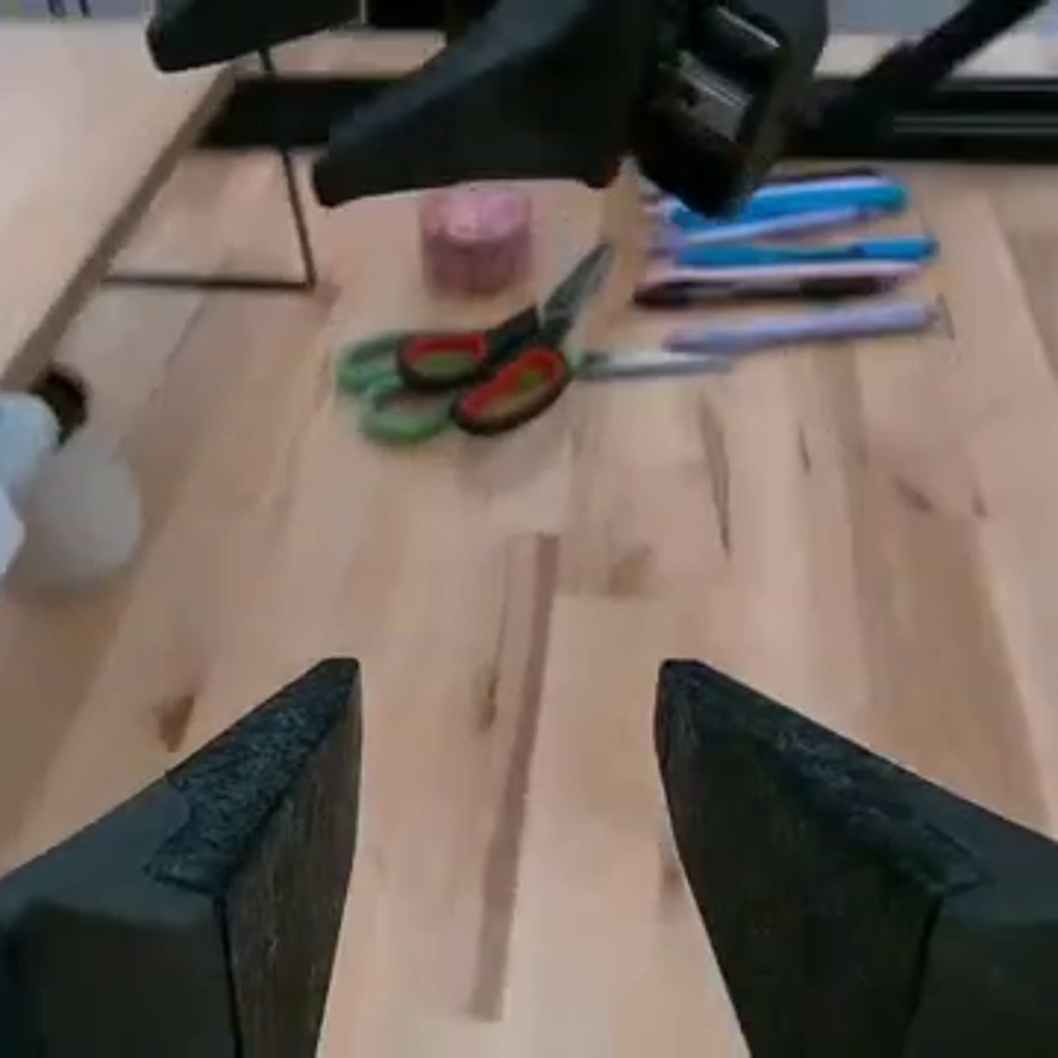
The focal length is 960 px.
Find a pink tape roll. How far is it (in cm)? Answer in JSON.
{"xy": [477, 227], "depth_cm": 50.6}
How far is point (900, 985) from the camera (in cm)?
6.2
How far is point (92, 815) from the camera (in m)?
0.346
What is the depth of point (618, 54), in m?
0.212
